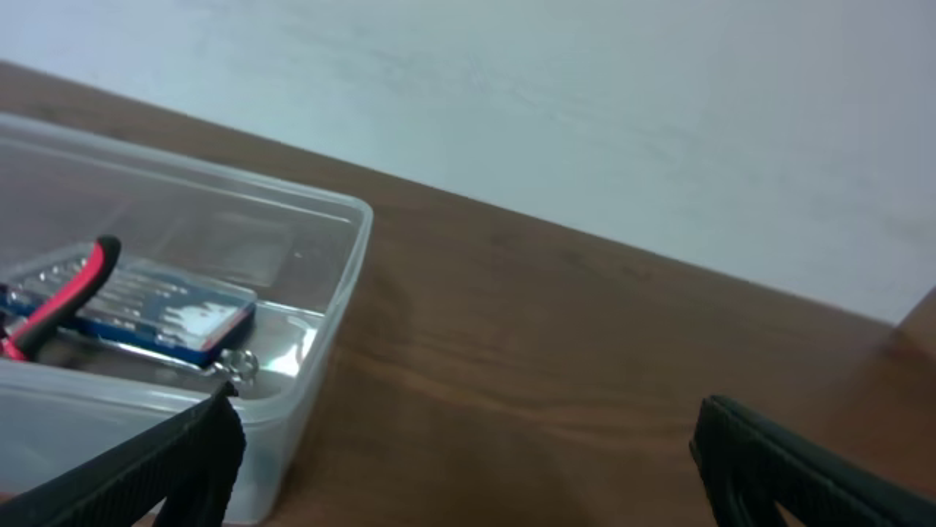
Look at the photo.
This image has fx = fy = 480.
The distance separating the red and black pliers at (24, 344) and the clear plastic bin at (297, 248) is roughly 152 millimeters.
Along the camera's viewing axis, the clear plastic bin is 335 millimeters out.
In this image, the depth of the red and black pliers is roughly 242 millimeters.
